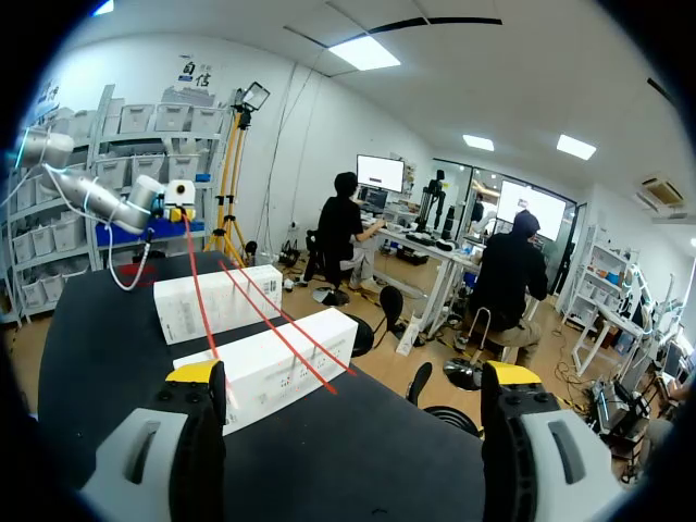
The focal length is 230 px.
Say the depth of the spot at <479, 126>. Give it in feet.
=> 9.4 feet
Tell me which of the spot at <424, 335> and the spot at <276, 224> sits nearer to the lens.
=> the spot at <424, 335>
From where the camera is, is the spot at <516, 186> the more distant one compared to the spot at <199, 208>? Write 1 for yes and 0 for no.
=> 0
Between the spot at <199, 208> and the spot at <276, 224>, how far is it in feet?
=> 3.5 feet
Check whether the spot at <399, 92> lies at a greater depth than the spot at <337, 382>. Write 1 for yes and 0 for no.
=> 1
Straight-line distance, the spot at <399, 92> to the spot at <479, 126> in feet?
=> 4.7 feet
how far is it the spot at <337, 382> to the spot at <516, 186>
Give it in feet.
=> 6.5 feet
